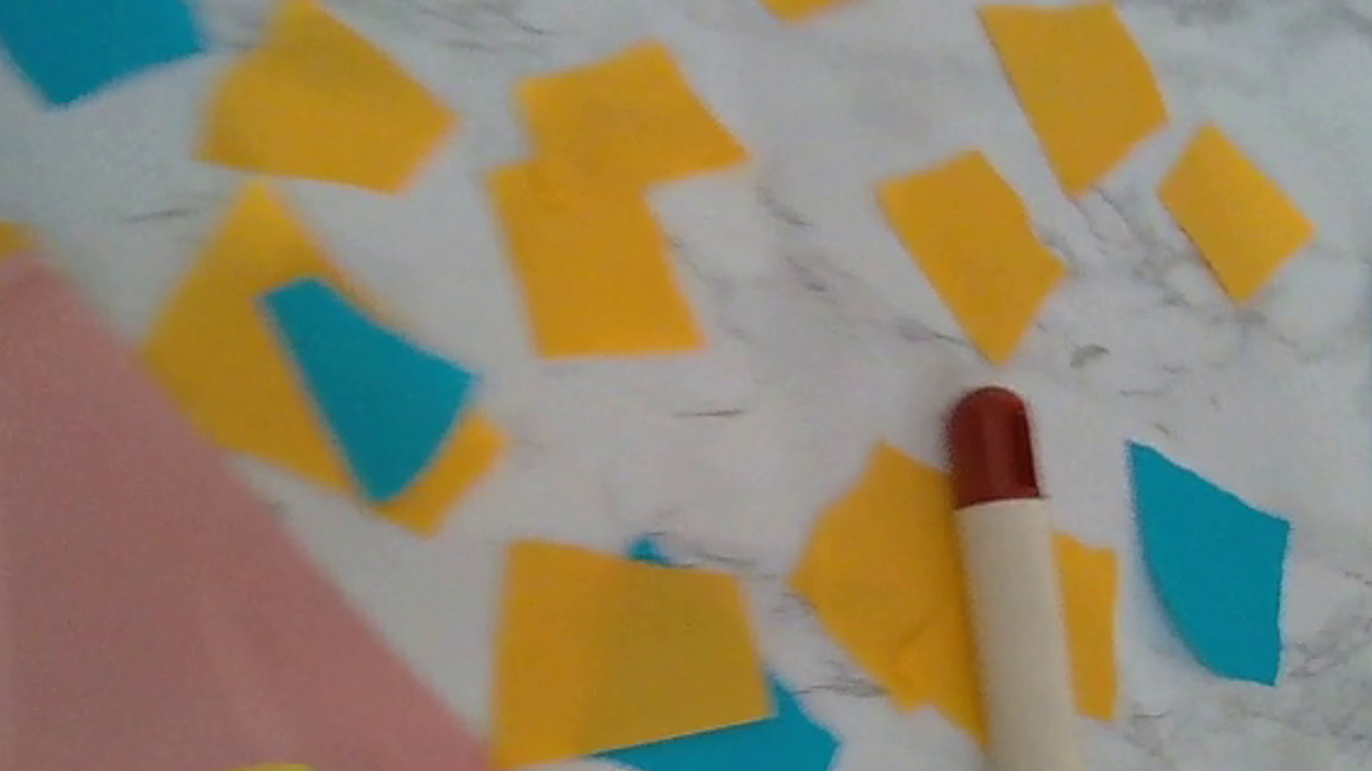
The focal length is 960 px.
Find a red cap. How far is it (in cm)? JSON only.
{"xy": [986, 426], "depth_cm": 24.2}
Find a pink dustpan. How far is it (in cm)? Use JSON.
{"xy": [159, 640], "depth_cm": 18.7}
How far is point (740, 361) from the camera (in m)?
0.243
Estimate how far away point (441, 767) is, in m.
0.199
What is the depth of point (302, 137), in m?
0.216
